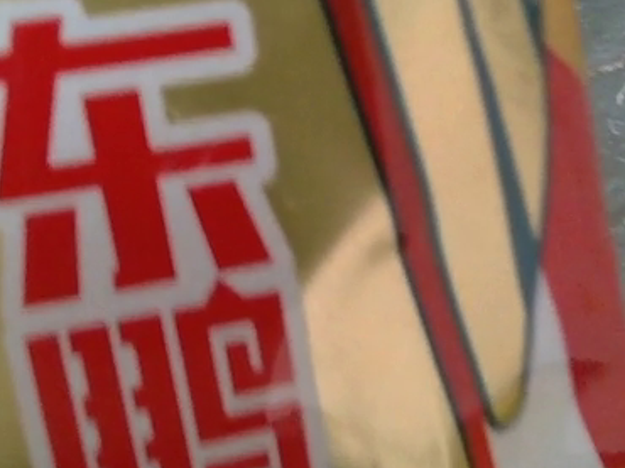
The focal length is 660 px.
(1) What depth would a depth sensor at the camera report for the gold-label bottle at (176, 213) (cm)? Just the number.
Solution: 3.6
(2) From this vantage point, how far off is the surface at (125, 446) (cm)? Just the number.
Solution: 3.7
(3) What is the depth value of the surface at (516, 134) (cm)? Just the number.
Solution: 4.1
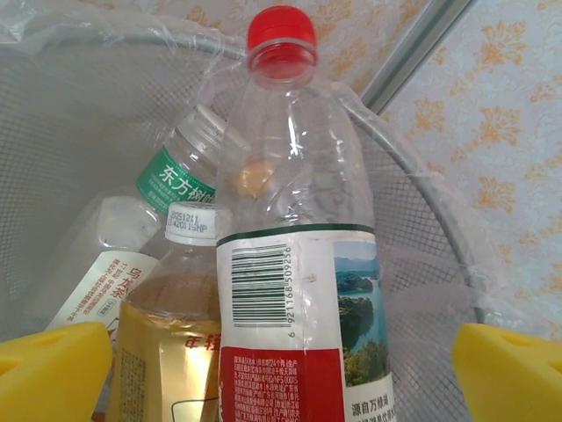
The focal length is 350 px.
(4) What depth would a depth sensor at the camera report for the bin at (78, 132) (cm)? Just the number.
Solution: 18.4
(5) From this vantage point, how far off is the surface at (387, 259) (cm)? Just the number.
Solution: 19.4
(6) What is the depth value of the surface at (368, 89) (cm)? Just the number.
Solution: 51.9
